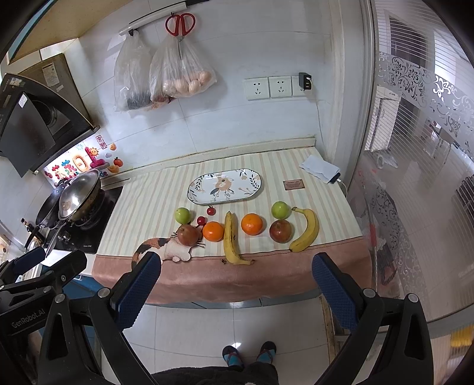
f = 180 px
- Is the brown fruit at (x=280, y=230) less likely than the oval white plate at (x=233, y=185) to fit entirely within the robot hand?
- No
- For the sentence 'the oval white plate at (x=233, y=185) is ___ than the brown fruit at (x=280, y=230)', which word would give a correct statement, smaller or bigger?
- Bigger
